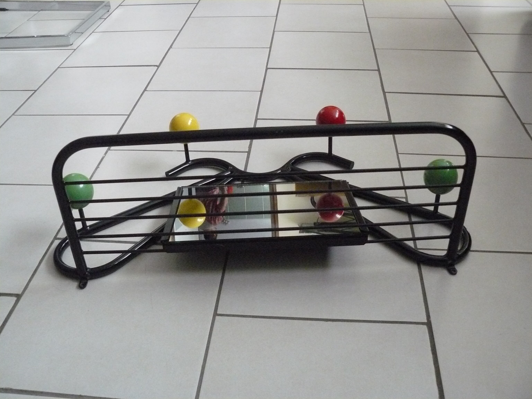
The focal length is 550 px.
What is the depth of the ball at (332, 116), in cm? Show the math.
Opposite edges: (315, 118), (345, 117)
Physical size ≈ 6.1 cm
Size in pixels = √((345 − 315)² + (118 − 117)²) = 30 px
Depth = focal length × physical size ÷ size in pixels = 550 × 6.1 ÷ 30 = 111.8 cm
